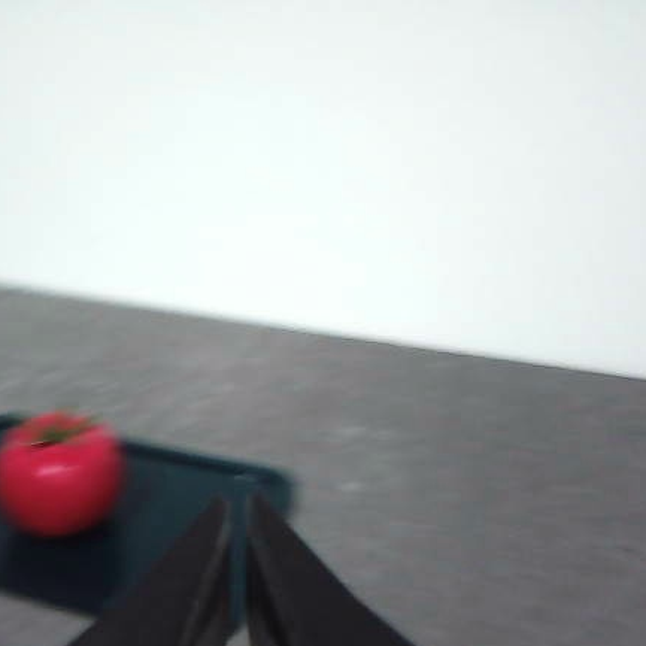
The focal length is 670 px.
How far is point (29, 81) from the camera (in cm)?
73.9
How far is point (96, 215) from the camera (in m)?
0.784
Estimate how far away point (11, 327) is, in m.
0.746
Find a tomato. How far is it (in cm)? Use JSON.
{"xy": [55, 472], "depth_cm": 40.8}
